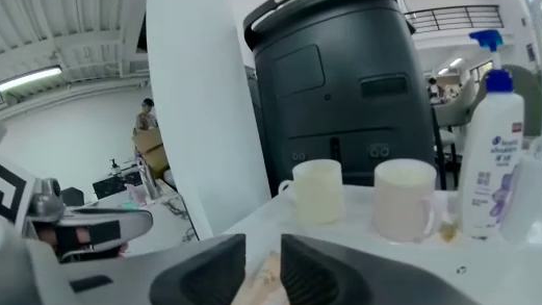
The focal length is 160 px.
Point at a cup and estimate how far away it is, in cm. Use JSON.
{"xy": [317, 193], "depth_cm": 24.4}
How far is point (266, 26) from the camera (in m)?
0.43
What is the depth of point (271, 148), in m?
0.57
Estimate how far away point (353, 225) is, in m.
0.22
